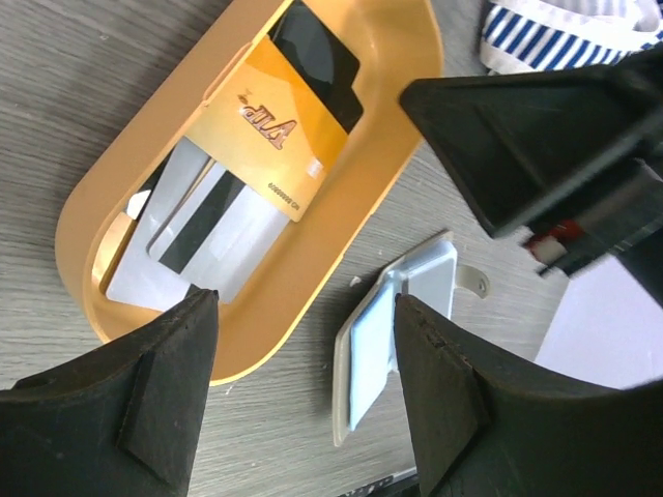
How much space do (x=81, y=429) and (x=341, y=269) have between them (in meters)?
0.228

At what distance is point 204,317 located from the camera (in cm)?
13.0

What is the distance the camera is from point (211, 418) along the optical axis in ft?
0.809

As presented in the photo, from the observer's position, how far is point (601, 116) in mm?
149

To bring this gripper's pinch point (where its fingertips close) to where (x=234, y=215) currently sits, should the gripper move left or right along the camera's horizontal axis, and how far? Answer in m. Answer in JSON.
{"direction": "left", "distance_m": 0.035}

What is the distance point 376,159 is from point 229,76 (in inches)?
4.21

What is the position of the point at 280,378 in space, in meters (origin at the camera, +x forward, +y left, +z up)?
(0.278, 0.032, -0.081)

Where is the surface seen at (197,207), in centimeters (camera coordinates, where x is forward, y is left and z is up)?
(18.6, 5.7, 1.7)

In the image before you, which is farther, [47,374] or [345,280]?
[345,280]

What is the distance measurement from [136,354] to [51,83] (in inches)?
4.21

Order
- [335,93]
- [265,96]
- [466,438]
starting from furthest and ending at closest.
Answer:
[335,93]
[265,96]
[466,438]

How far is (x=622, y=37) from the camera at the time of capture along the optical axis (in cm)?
29.5

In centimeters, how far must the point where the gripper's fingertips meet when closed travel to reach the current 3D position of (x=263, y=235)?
7.7

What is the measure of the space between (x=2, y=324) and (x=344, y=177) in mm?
163

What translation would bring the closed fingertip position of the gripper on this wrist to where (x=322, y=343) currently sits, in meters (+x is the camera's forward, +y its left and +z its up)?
(0.147, -0.003, -0.044)

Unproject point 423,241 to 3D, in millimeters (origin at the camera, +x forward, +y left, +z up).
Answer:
(345, -69, 5)

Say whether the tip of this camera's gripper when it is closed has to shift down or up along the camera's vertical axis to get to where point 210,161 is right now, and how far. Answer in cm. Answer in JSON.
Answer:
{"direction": "up", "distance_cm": 5.5}

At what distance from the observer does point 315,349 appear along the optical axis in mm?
293

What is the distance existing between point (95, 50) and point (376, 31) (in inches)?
5.34

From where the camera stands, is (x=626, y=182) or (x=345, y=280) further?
(x=345, y=280)

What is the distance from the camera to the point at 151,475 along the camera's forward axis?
0.087 metres

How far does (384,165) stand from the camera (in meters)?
0.228

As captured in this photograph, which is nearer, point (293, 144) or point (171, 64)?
point (171, 64)

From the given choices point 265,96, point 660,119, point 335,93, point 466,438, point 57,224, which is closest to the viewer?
point 466,438

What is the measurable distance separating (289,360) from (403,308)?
0.161m

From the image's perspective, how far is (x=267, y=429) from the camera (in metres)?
0.286

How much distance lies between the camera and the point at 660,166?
136 millimetres
